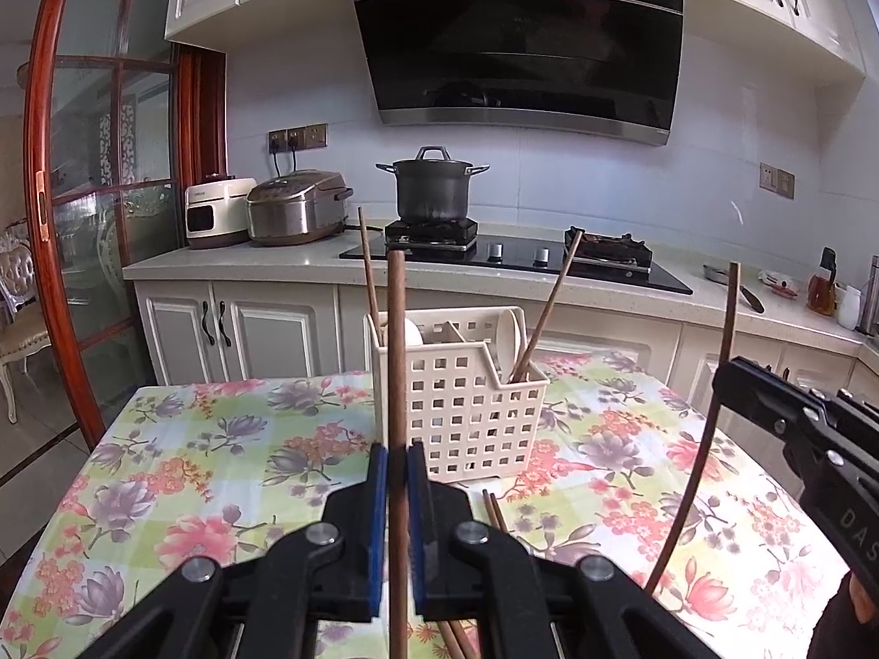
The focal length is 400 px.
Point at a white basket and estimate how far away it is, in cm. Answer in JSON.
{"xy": [476, 424], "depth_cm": 33.3}
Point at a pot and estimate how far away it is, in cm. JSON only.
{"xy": [430, 186], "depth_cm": 91.3}
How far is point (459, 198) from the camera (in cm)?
94.7
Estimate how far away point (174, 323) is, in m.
1.08
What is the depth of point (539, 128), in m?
1.06
